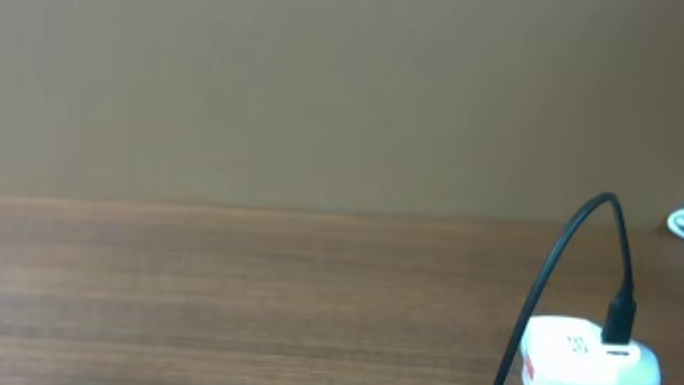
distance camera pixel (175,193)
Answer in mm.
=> The estimated depth of pixel (175,193) from the camera is 646 millimeters.
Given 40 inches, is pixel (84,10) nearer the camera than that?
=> yes
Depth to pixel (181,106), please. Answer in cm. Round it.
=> Along the camera's viewing axis, pixel (181,106) is 61 centimeters out.
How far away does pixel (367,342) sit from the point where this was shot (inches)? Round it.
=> From the lens, pixel (367,342) is about 17 inches away.
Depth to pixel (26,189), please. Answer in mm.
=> Seen from the camera, pixel (26,189) lies at a depth of 649 millimeters.
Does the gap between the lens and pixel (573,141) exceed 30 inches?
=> no
